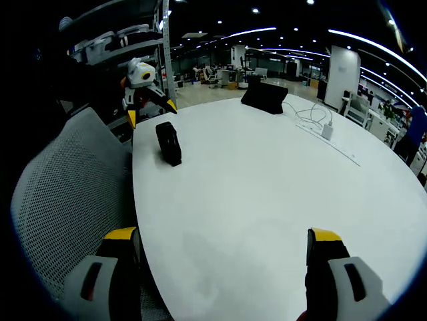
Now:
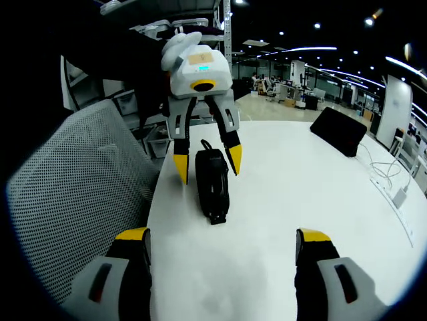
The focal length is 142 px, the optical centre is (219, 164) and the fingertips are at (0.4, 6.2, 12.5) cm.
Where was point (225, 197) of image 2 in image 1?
[177, 146]
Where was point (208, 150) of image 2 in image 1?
[162, 123]
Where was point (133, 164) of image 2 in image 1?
[115, 157]
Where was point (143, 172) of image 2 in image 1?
[123, 161]
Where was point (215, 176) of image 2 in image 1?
[169, 135]
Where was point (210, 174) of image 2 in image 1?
[165, 133]
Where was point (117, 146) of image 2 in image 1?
[101, 143]
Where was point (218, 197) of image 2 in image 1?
[172, 145]
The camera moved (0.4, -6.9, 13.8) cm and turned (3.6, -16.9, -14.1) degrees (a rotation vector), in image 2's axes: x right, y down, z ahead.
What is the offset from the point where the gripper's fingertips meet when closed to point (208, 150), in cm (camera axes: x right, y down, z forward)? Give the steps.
Same point in image 1: (162, 123)
Lens distortion: too large to triangulate
Depth by eye ≈ 21.5 cm
Right of the camera = (x - centre x) × depth / focal length = (208 - 219) × 21.5 / 142 = -1.7 cm
Down from the camera = (y - centre y) × depth / focal length = (150 - 164) × 21.5 / 142 = -2.1 cm
Offset = (right, down, depth) - fingertips = (-1.7, -2.1, 21.5) - (0.4, 6.2, 12.5) = (-2.1, -8.3, 9.0) cm
Would the fingertips close on that exact spot? no
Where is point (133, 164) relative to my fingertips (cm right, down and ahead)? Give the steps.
Same point in image 1: (115, 157)
Lens distortion: too large to triangulate
Depth by eye ≈ 25.3 cm
Right of the camera ≈ -17.6 cm
Down from the camera ≈ -0.1 cm
Offset = (right, down, depth) - fingertips = (-17.6, -0.1, 25.3) - (0.4, 6.2, 12.5) = (-18.0, -6.3, 12.8) cm
Would the fingertips close on that exact spot? no
